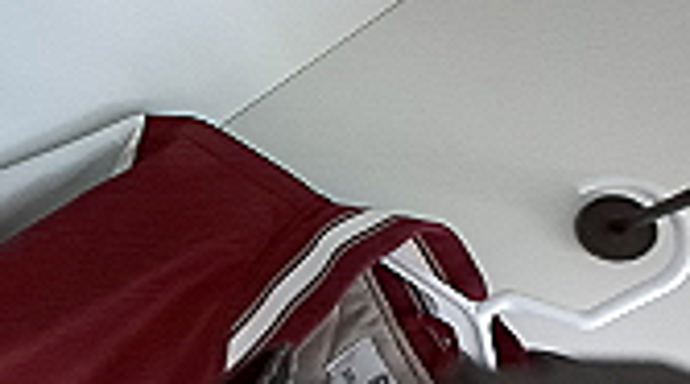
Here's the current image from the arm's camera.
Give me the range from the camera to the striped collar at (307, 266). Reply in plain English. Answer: In this image, the depth of the striped collar at (307, 266) is roughly 208 mm.
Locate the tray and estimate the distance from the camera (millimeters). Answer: I can't tell, because I don't see any tray.
